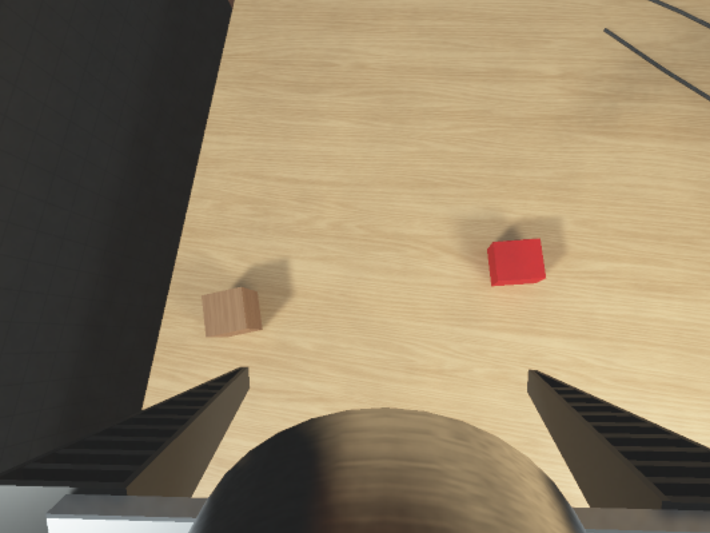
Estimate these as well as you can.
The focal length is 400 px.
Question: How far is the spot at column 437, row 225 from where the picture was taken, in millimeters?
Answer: 398 millimeters

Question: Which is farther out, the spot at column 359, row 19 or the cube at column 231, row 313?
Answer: the spot at column 359, row 19

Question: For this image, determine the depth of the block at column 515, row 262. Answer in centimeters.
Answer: 34.9 centimeters

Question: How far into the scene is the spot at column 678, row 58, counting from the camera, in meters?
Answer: 0.391 meters

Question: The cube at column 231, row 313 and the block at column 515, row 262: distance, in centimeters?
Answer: 25.8 centimeters

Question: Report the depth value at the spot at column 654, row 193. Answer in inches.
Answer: 14.6 inches

